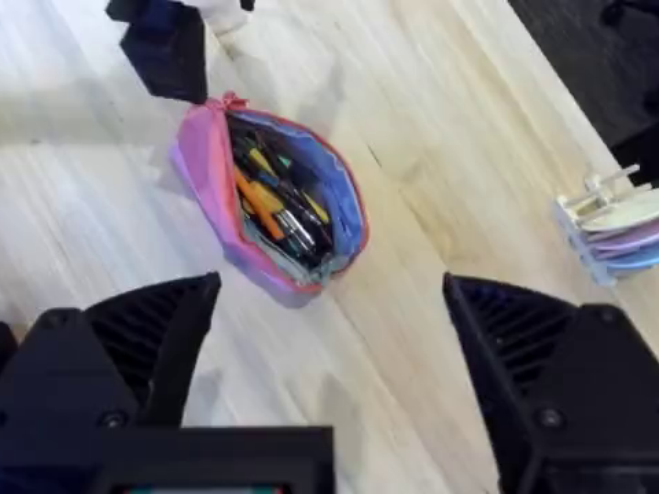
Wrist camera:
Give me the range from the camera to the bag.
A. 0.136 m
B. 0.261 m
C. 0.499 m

C

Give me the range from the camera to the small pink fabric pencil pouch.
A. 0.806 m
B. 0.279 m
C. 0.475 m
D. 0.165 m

C

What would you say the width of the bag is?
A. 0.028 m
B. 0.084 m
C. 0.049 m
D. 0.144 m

D

